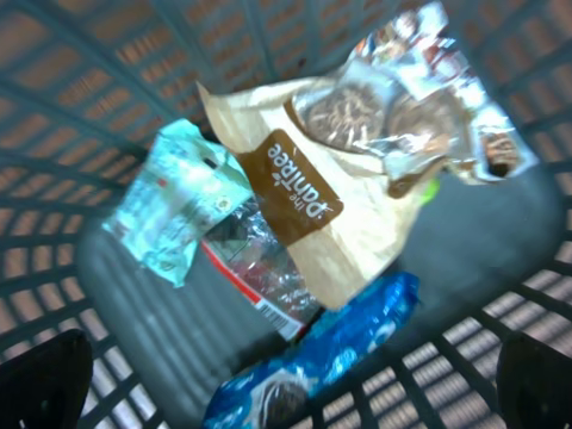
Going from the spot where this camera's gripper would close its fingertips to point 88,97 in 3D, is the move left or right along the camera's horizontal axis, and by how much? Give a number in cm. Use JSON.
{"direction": "left", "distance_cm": 9.9}

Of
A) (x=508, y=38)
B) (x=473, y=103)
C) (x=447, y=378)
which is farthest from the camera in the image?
(x=473, y=103)

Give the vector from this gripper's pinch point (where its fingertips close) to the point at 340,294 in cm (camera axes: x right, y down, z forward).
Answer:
(3.3, 1.5, 14.1)

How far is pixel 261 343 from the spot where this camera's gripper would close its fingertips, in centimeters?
23.3

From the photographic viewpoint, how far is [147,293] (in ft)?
1.059

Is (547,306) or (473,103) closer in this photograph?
(547,306)

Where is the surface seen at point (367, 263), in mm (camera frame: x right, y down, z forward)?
(51, 31, 241)

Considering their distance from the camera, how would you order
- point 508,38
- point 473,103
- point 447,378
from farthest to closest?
point 473,103 > point 508,38 > point 447,378

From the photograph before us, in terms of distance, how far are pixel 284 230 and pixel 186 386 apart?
6.75 inches

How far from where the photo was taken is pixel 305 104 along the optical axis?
0.861 ft

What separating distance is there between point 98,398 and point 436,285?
0.856 feet

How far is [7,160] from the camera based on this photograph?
20.2 cm

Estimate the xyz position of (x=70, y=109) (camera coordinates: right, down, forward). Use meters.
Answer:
(-0.108, -0.053, 0.195)

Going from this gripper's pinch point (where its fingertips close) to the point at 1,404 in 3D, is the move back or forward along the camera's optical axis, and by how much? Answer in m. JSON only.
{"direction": "back", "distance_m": 0.028}

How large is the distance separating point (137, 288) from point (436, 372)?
0.779 ft

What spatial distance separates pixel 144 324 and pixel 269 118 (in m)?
0.201

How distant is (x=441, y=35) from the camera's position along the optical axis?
0.992 ft

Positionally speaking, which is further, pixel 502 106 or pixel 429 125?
pixel 502 106

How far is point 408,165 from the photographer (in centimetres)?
26.3

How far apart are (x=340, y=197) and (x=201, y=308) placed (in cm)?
15.6

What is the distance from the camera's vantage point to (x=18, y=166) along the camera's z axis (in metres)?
0.211

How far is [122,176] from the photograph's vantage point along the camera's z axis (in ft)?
0.942

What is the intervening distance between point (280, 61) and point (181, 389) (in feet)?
0.886

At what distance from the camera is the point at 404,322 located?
28.0 centimetres

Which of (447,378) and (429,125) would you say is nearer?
(447,378)

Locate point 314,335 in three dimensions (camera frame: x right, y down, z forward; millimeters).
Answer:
(20, 87, 279)

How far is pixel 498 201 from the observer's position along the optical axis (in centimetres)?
30.9
